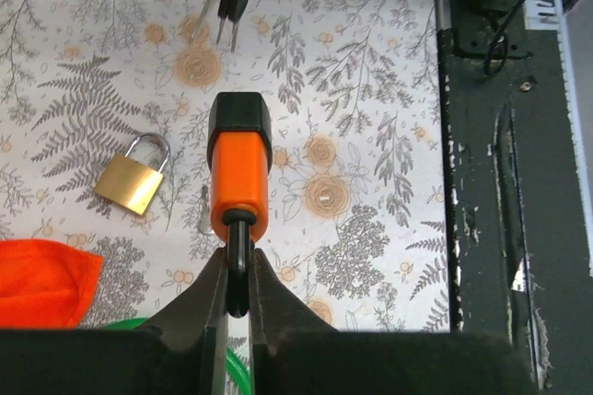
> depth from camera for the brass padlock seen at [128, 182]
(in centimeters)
33.0 cm
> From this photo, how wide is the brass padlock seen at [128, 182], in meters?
0.046 m
